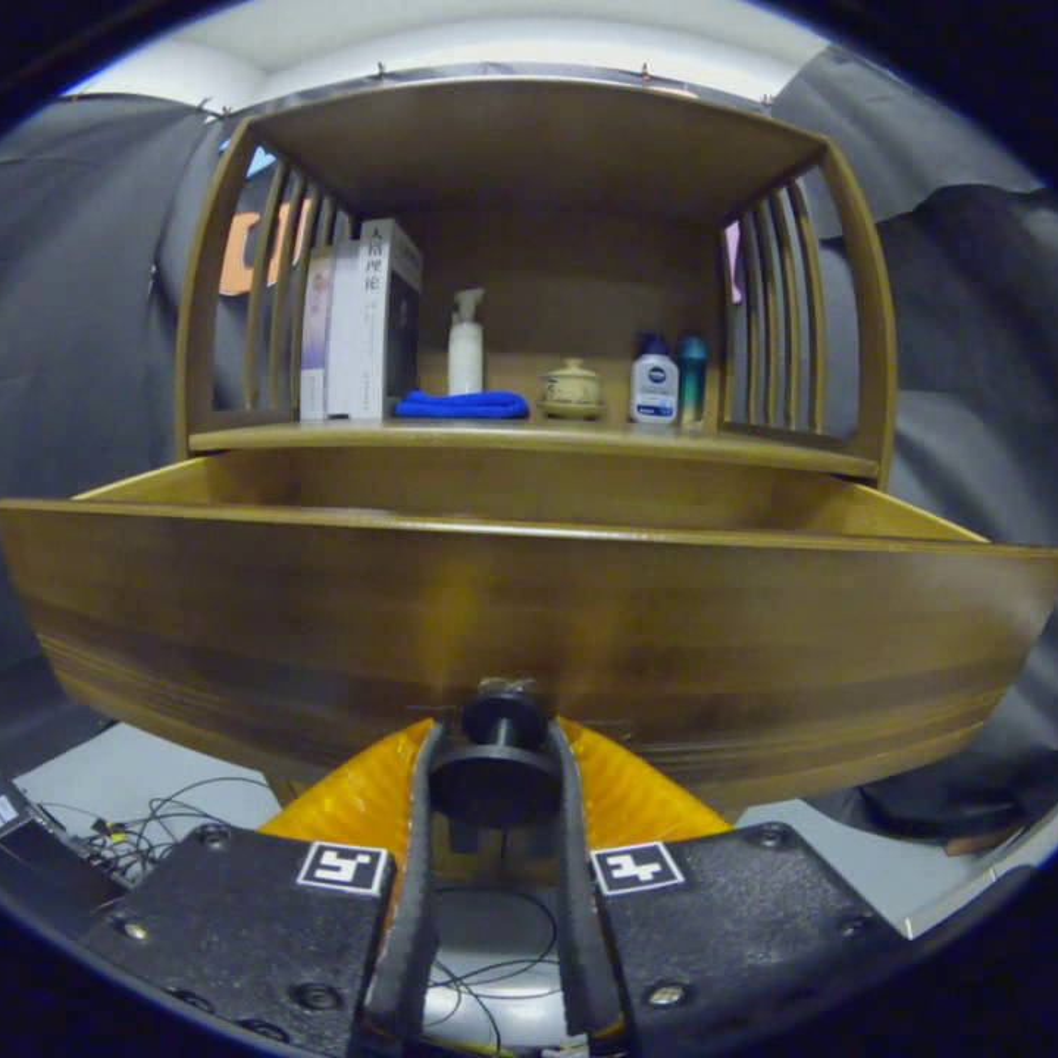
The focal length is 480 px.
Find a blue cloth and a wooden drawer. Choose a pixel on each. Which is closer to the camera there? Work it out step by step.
Blue cloth: pixel (479, 406), depth ≈ 48.1 cm
Wooden drawer: pixel (773, 626), depth ≈ 13.8 cm
Comparison: 13.8 < 48.1
Closer to the camera: wooden drawer
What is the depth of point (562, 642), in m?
0.140
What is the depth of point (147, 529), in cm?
13.4
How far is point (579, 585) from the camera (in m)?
0.134
